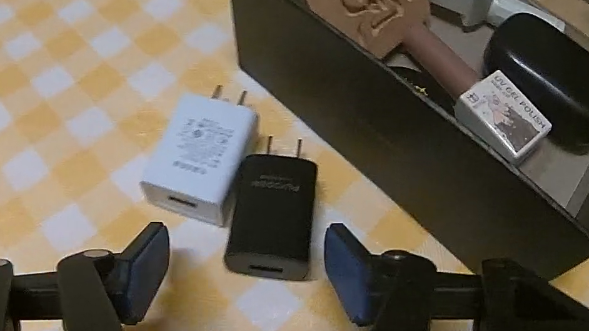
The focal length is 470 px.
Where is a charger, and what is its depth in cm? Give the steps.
Location: (194, 163)
Endpoints: (163, 136), (240, 162)
Apparent span = √((240 − 163)² + (162 − 136)²) = 81 px
Actual span ≈ 3.3 cm
Depth = focal length × actual span ÷ apparent span = 470 × 3.3 ÷ 81 = 19.1 cm
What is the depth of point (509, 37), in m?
0.203
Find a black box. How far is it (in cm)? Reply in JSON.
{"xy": [483, 205], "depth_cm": 14.2}
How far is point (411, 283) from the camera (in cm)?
8.8
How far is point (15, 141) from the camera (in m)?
0.210
